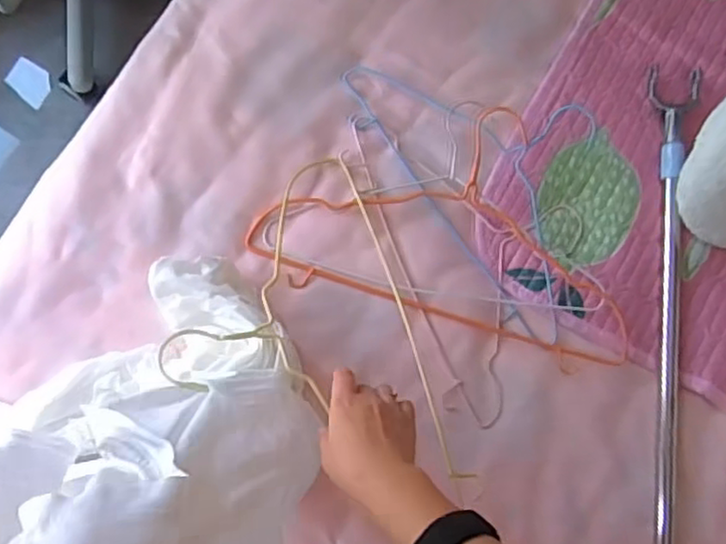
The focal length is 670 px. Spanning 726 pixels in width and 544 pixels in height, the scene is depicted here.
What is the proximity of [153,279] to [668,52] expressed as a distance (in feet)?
2.098

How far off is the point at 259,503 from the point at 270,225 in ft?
1.047

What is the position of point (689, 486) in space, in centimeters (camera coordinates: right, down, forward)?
(36.4, 24.0, 73.0)

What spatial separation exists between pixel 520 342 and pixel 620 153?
0.251 m

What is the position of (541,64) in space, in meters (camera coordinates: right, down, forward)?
(0.208, -0.242, 0.771)

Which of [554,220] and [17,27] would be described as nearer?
[554,220]

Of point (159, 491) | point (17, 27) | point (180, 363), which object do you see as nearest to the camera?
point (159, 491)

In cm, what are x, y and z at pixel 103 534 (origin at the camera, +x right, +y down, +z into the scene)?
(-12.8, 13.1, 33.8)

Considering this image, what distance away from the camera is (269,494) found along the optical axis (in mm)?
547

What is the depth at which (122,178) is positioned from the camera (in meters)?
0.743

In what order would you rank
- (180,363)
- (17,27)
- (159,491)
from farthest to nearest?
(17,27) → (180,363) → (159,491)

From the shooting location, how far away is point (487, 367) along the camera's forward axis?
745 mm

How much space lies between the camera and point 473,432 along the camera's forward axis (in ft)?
2.378

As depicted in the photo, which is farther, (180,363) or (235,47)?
(235,47)

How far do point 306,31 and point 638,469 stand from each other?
2.031 ft

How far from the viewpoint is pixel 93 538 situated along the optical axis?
13.15 inches

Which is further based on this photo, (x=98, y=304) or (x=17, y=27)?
(x=17, y=27)

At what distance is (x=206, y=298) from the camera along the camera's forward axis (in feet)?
2.212

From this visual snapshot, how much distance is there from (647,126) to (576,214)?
0.137m

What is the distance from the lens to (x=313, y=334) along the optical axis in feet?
2.424

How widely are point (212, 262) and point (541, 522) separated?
0.442m

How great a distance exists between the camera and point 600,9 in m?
0.780

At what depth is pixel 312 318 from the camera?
740 millimetres
